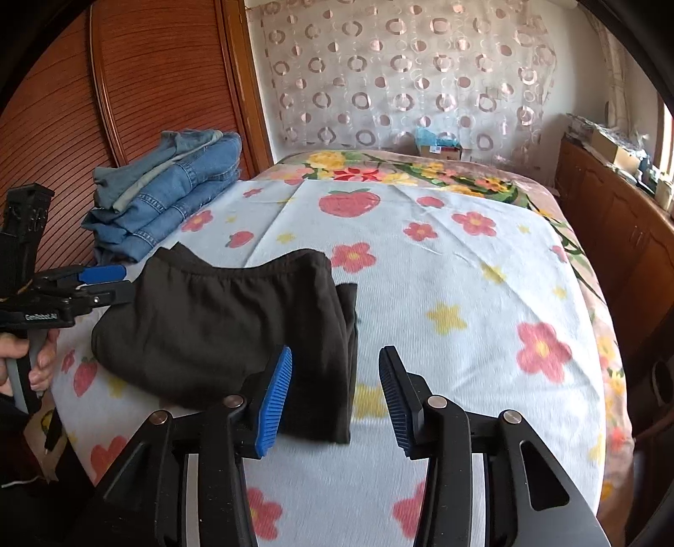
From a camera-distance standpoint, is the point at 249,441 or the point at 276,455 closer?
the point at 249,441

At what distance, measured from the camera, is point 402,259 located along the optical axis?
25.2 centimetres

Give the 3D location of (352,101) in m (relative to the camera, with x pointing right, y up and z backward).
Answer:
(0.140, 1.351, -1.540)

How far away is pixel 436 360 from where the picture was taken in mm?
174

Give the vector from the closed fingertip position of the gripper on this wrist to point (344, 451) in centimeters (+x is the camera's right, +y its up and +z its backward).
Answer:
(0.6, -5.7, -0.7)

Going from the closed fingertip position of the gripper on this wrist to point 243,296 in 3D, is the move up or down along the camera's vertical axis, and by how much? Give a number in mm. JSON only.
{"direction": "up", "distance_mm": 33}

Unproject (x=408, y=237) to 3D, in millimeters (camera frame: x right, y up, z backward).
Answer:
(81, 59, -278)

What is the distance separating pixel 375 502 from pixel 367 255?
0.212 metres

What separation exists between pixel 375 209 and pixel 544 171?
1941 mm

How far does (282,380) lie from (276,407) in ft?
0.047

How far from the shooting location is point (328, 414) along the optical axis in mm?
133

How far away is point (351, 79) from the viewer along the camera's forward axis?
1.423 metres

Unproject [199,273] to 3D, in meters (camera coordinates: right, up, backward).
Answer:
(-0.100, 0.014, -0.183)

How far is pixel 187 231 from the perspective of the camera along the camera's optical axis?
12.81 inches

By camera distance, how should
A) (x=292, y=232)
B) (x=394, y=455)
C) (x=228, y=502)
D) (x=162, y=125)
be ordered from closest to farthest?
1. (x=228, y=502)
2. (x=394, y=455)
3. (x=292, y=232)
4. (x=162, y=125)

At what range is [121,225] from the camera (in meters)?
0.242

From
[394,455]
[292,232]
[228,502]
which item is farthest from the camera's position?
[292,232]

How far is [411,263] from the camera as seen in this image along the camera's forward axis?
0.812 ft

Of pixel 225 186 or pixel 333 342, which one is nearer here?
pixel 333 342

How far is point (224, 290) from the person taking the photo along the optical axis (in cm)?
17.8

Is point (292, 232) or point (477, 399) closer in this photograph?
point (477, 399)

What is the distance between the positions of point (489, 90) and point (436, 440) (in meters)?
2.011

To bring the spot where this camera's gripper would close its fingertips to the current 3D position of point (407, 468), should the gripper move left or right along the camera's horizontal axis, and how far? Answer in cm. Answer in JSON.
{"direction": "right", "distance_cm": 4.2}

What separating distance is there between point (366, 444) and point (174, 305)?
157 millimetres

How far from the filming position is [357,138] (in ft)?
5.707

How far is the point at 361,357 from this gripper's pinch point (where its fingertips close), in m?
0.054
